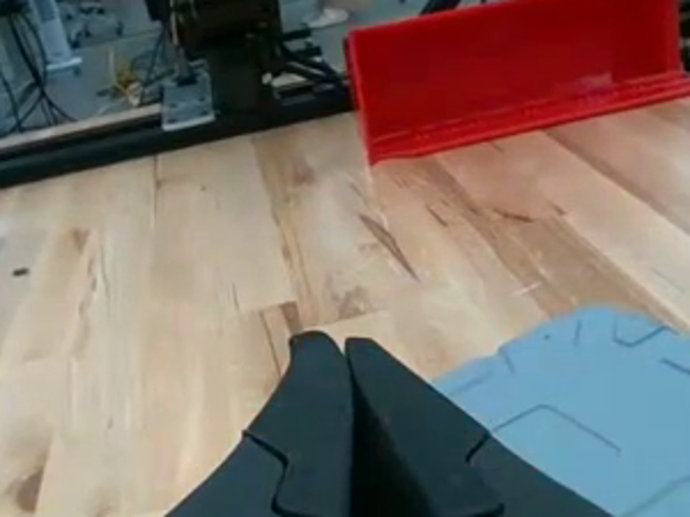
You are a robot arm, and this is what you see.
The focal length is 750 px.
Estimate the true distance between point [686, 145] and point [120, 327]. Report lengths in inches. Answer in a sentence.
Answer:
distance from point [686, 145] to point [120, 327] is roughly 16.0 inches
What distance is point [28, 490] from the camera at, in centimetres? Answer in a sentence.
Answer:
The z-distance from the camera to point [28, 490] is 32.8 centimetres.
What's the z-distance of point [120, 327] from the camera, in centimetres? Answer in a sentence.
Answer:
Point [120, 327] lies at roughly 44.0 centimetres from the camera.
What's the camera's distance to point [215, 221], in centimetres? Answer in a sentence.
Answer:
Point [215, 221] sits 54.9 centimetres from the camera.
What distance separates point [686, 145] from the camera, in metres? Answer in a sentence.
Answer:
From where the picture was taken, point [686, 145] is about 0.541 metres away.
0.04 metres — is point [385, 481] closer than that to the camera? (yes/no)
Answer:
No.
